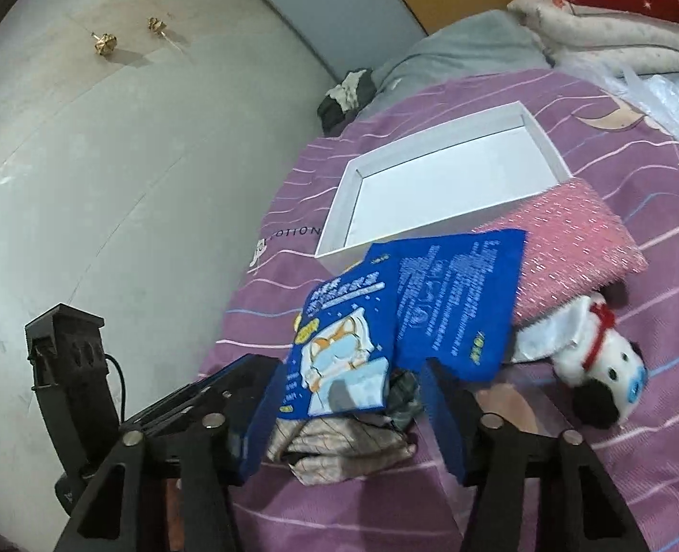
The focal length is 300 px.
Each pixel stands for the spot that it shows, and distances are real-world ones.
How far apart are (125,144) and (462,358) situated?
24.91 inches

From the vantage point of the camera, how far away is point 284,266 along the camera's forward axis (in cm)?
34.8

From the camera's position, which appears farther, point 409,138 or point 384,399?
point 409,138

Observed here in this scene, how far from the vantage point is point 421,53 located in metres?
0.631

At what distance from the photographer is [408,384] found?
153 millimetres

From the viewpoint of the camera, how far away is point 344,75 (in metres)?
1.018

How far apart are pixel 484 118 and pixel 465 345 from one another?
318 millimetres

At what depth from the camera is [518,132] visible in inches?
11.30

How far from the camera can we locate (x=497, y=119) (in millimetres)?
295

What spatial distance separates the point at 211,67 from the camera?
0.581 metres

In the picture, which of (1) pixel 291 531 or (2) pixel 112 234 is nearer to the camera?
(1) pixel 291 531

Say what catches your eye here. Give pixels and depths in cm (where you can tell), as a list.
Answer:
- checked cloth (340, 445): 14.8 cm
- clear bag (512, 402)

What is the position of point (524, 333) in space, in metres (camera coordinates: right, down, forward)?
(0.102, 0.031, 0.137)

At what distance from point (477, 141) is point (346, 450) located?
0.373 meters

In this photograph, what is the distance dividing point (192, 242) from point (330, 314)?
440mm

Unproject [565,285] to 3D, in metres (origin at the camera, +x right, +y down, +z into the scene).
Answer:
(0.112, 0.003, 0.114)

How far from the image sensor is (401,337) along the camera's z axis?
0.505 ft

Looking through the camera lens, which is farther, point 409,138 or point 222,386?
point 409,138
